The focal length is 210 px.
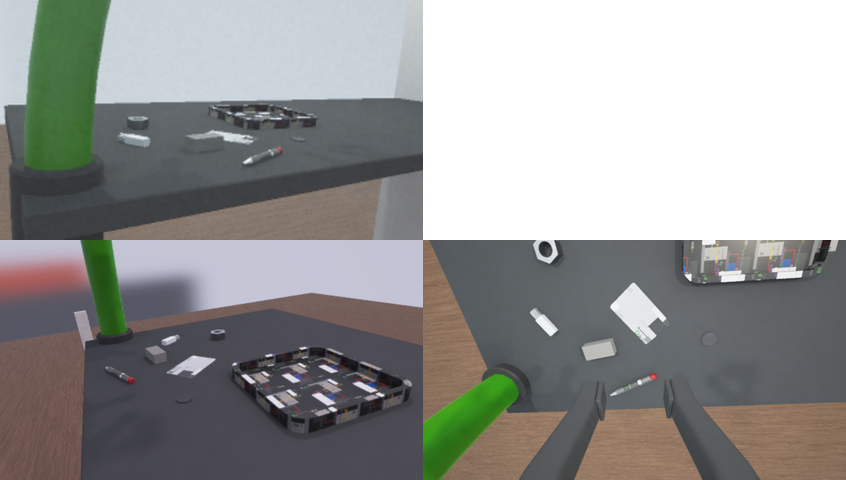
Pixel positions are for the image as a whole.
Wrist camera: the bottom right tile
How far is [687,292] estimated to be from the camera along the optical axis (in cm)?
30.8

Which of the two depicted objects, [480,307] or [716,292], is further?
[480,307]

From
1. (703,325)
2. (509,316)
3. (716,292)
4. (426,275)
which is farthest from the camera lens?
(426,275)

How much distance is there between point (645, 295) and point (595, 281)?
0.081 meters

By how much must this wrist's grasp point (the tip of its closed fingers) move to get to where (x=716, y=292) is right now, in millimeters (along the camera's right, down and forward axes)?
(122, -116, 189)

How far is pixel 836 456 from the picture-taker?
1.419 meters

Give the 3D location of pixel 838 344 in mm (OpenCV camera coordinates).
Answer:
(311, -24, 313)

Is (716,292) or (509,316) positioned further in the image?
(509,316)

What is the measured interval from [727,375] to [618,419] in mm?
1261

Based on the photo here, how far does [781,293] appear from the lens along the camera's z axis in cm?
29.4

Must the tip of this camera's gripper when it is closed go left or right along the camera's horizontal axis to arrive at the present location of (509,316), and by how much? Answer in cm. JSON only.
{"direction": "left", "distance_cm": 21.8}

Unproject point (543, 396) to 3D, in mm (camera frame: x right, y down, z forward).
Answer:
(-188, 75, 422)

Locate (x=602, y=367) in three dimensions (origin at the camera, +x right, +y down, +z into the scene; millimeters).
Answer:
(-59, 13, 377)

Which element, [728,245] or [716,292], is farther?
[716,292]

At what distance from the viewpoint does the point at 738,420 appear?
4.567 ft

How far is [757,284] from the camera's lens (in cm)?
29.3

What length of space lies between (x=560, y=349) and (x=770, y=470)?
1.848m

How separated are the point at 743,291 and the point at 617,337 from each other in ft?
0.671

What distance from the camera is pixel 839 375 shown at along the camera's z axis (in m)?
0.332

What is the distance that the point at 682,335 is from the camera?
0.336m

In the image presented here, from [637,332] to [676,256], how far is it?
12.5 centimetres

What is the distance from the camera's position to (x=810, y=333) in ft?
1.020

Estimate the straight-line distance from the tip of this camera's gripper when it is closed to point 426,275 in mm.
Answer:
1763

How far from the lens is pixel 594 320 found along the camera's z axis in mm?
343

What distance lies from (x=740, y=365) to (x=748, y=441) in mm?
1398

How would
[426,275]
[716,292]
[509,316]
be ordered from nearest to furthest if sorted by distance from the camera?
[716,292] → [509,316] → [426,275]
